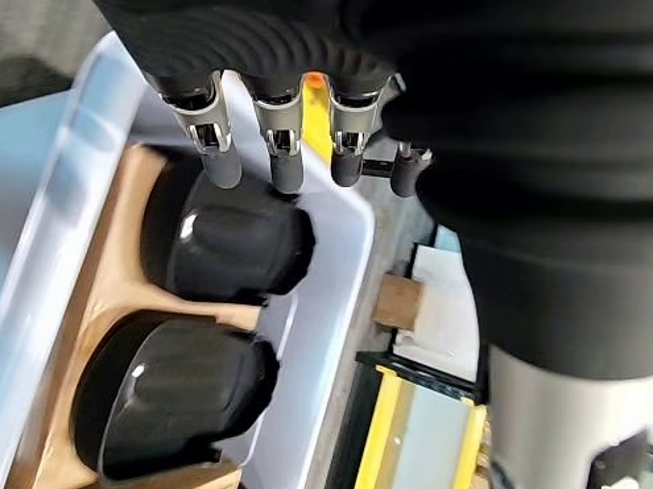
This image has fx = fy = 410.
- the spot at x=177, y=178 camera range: 0.310 meters
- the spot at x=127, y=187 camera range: 0.294 meters
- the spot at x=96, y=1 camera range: 0.078 meters
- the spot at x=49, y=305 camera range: 0.197 meters
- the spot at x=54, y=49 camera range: 0.493 meters
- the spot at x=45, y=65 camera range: 0.488 meters
